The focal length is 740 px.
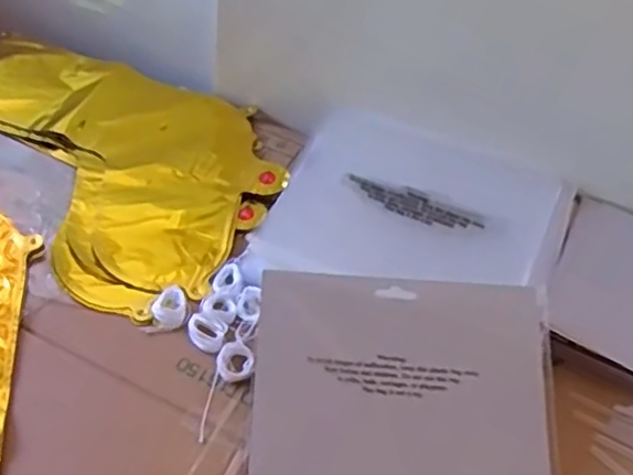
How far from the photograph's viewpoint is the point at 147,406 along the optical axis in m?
0.502

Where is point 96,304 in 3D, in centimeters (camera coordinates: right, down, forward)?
(-17.2, 5.2, 55.6)

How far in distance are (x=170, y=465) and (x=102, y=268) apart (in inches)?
7.16

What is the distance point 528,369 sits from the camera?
0.539 metres

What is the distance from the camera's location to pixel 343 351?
53.0 cm

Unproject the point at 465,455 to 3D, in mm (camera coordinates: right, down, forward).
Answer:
(97, 146, 507)

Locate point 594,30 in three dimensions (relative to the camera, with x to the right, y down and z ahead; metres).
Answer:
(0.225, -0.170, 0.695)

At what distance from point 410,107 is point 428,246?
17.3cm

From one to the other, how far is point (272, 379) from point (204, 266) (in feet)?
0.410

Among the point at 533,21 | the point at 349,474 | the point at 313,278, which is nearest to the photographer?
the point at 349,474

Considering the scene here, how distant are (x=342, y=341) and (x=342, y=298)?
32 millimetres

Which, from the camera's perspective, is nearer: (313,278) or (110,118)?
(313,278)

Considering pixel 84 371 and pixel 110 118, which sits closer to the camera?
pixel 84 371

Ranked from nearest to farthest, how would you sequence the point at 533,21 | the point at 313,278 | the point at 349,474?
1. the point at 349,474
2. the point at 313,278
3. the point at 533,21

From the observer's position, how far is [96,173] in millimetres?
647

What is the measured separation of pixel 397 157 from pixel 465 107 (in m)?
0.087

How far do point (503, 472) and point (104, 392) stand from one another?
275mm

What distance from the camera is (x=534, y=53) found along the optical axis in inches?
27.93

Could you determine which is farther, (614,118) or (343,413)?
(614,118)

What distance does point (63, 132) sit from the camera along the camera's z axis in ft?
2.242

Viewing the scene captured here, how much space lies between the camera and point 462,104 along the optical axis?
73.3 cm

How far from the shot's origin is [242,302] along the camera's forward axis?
0.574m

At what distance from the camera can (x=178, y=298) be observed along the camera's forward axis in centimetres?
56.2
